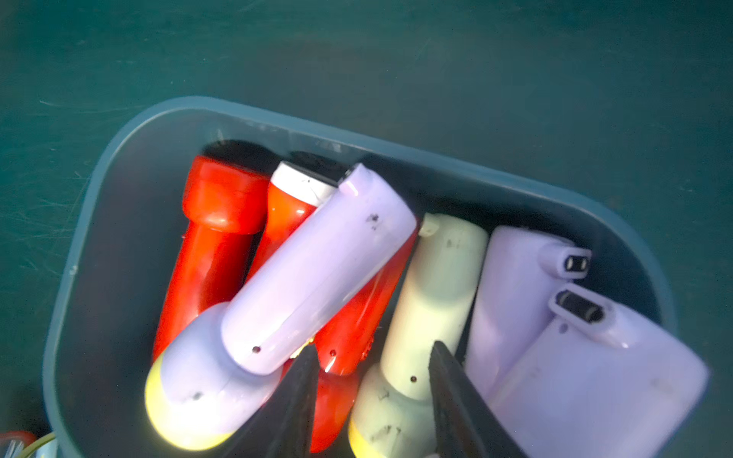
dist the spot at (456, 52) to the spot at (280, 41) (centimeters)	11.8
distance camera to the spot at (456, 52) (centimeters)	16.6
the spot at (441, 215) depth value (centimeters)	14.0
